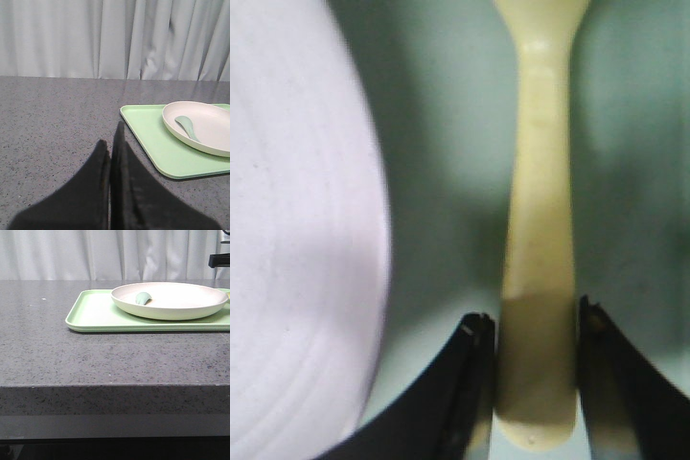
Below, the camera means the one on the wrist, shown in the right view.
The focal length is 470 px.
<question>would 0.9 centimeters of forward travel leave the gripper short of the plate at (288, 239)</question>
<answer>yes</answer>
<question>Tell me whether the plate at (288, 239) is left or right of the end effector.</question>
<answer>Left, judging by the image.</answer>
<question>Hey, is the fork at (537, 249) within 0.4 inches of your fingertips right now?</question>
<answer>no</answer>
